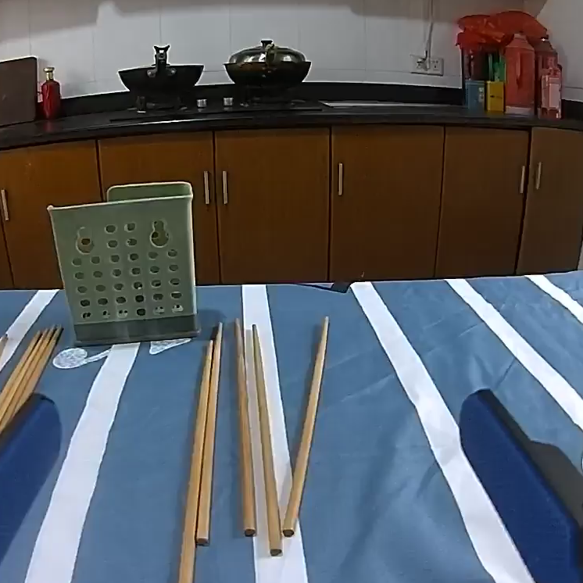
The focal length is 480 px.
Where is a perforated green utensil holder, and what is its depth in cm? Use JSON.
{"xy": [123, 251], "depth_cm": 43.0}
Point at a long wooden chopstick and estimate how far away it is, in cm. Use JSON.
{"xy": [319, 363], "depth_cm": 42.1}
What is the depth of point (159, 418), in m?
0.356
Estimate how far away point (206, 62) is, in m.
1.924
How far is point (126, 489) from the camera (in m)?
0.283
